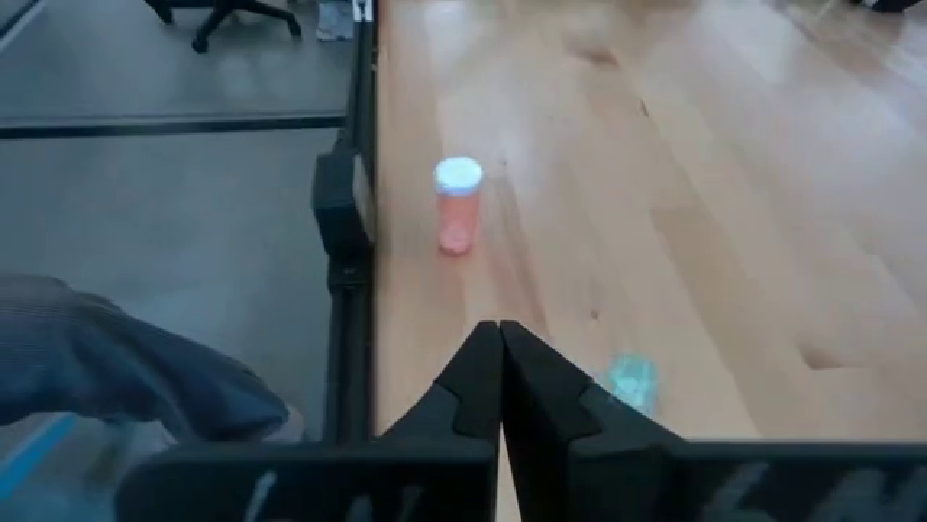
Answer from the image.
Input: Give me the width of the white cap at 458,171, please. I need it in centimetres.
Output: 2.6cm
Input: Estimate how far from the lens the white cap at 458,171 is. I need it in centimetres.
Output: 26.3cm
